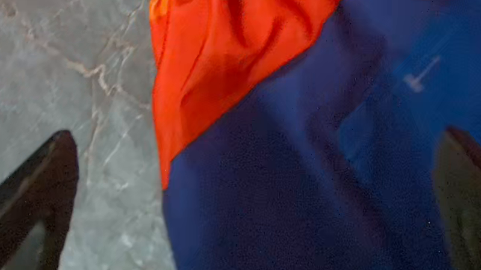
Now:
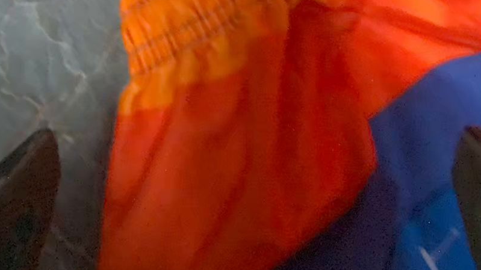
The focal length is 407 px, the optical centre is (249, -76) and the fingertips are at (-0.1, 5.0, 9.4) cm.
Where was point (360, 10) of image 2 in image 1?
out of view
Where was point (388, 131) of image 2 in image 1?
[369, 2]
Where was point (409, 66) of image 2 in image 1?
out of view
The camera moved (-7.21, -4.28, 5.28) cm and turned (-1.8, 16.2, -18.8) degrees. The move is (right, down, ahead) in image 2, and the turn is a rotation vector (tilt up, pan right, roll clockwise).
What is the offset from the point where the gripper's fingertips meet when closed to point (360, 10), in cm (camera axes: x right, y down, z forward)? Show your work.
In image 1: out of view, so can't triangulate
Depth ≈ 16.9 cm
Right of the camera ≈ 4.6 cm
Down from the camera ≈ 3.4 cm
Offset = (right, down, depth) − fingertips = (4.6, 3.4, 16.9) − (-0.1, 5.0, 9.4) = (4.7, -1.6, 7.5) cm
Between the fingers? no
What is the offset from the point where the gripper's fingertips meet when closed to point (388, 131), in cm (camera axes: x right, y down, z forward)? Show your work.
In image 1: (369, 2)
Lens distortion: small
Without the rotation = (369, 2) rotated by (1.8, -16.2, 18.8) degrees = (224, 1)
Parallax in x = 224 − 388 = -164 px
Pixels from centre = 224 − 249 = -25 px
Depth = (focal length × move right − pixels from centre × move ahead) / parallax = (407 × (-7.21) − (-25) × 5.28) / (-164) = (-2934.47 − (-132)) / (-164) = -2802.47 / (-164) = 17.1 cm
Right of the camera ≈ 5.9 cm
Down from the camera ≈ 8.2 cm
Offset = (right, down, depth) − fingertips = (5.9, 8.2, 17.1) − (-0.1, 5.0, 9.4) = (6.0, 3.2, 7.7) cm
Between the fingers? no
